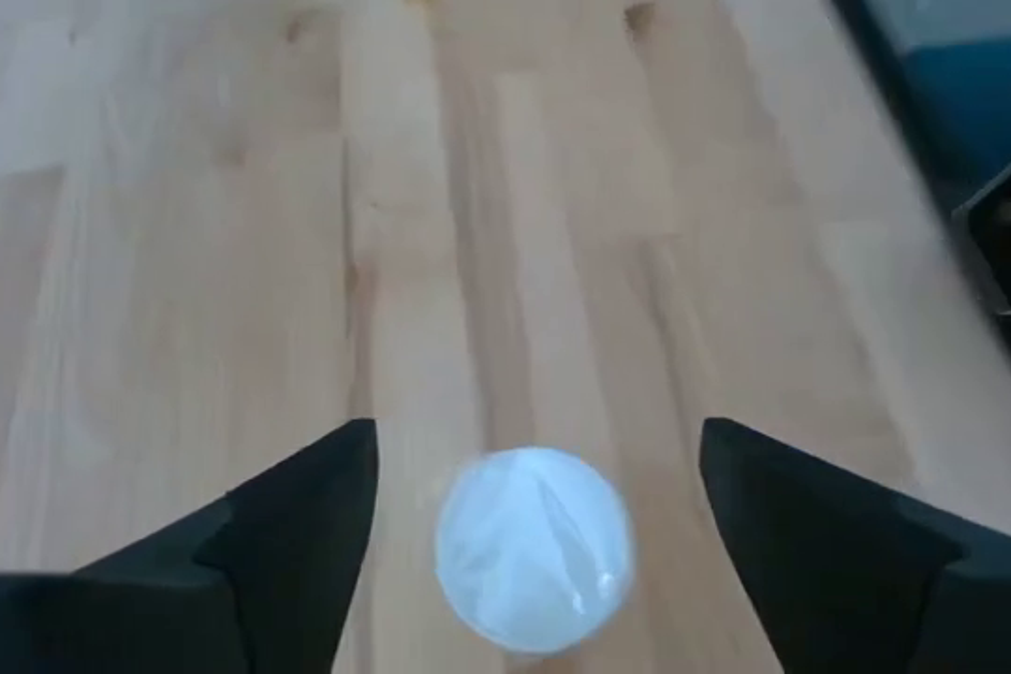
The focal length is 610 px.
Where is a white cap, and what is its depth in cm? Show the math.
Pixel: (534, 542)
Edges: (437, 551), (631, 551)
Size in the image = 631 − 437 = 194 px
Real size ≈ 4.4 cm
Depth = focal length × real size / size in the image = 610 × 4.4 / 194 = 13.8 cm
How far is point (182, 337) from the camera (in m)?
0.248
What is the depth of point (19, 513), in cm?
22.5
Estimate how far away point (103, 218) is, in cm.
27.9
